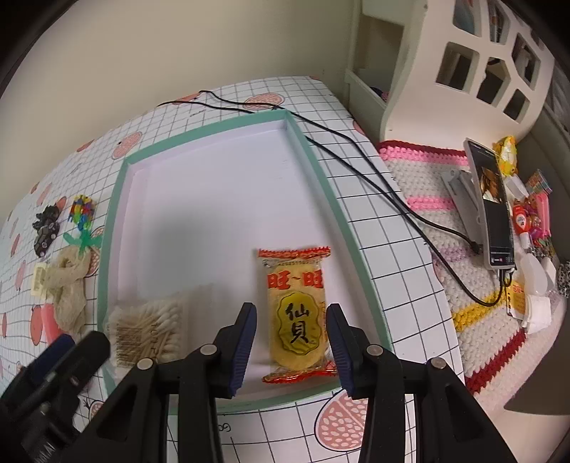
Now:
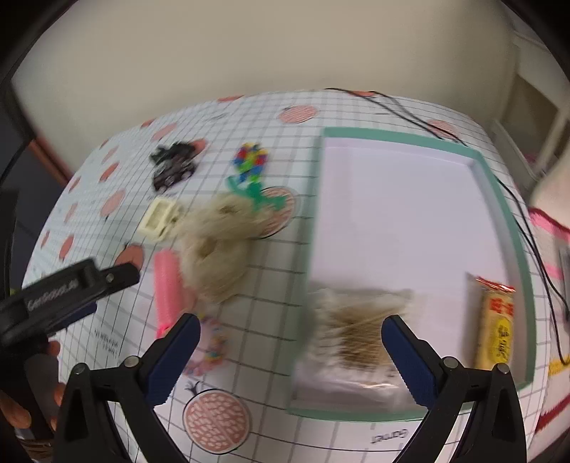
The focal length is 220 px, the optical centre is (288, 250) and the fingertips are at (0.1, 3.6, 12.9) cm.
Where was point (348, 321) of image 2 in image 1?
[121, 329]
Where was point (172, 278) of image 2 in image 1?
[52, 325]
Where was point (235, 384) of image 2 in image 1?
[101, 393]
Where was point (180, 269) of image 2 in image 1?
[54, 316]
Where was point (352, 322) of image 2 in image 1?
[123, 330]
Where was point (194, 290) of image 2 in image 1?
[61, 329]
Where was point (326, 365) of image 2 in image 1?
[115, 367]
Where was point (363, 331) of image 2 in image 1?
[131, 336]
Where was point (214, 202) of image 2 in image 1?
[58, 259]
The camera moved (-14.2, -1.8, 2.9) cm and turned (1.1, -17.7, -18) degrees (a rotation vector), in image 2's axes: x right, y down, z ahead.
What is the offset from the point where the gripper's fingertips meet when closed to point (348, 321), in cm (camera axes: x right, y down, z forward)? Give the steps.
In image 1: (121, 329)
Lens distortion: too large to triangulate
Depth by eye ≈ 13.6 cm
Right of the camera ≈ 3.9 cm
Down from the camera ≈ 4.7 cm
From the fingertips = (right, down, depth) - fingertips = (3.9, 4.7, 13.6) - (0.1, 3.6, 12.9) = (3.8, 1.1, 0.7) cm
If I closed now, would that point be between the fingertips? maybe
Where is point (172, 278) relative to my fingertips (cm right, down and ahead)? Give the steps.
In image 1: (52, 325)
Lens distortion: too large to triangulate
Depth by eye ≈ 19.1 cm
Right of the camera ≈ -11.2 cm
Down from the camera ≈ 2.7 cm
From the fingertips = (right, down, depth) - fingertips = (-11.2, 2.7, 19.1) - (0.1, 3.6, 12.9) = (-11.3, -0.9, 6.2) cm
If I closed now, would that point be between the fingertips? no
